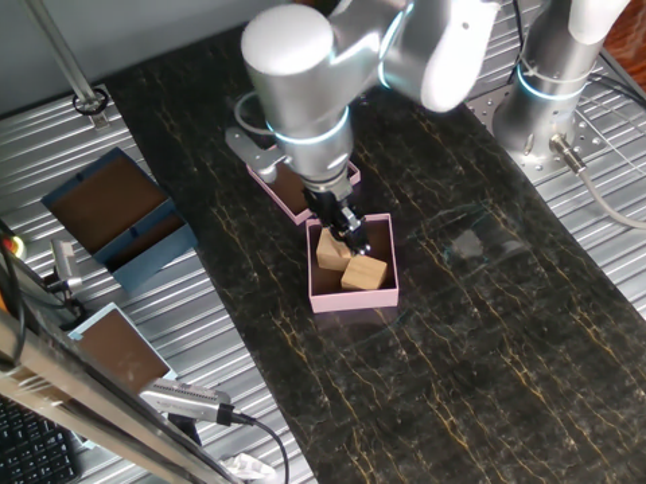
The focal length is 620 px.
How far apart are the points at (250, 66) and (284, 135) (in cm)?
10.2
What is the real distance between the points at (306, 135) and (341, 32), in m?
0.126
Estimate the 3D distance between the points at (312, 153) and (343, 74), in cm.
11.5
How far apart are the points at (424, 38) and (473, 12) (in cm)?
5.6
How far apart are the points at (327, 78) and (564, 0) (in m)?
0.441
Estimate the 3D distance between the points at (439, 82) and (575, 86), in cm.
49.2
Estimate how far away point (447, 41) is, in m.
0.648
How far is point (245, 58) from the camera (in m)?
0.638
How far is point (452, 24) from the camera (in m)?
0.644
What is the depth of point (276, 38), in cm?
60.2
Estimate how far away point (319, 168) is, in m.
0.777
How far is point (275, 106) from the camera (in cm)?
68.2
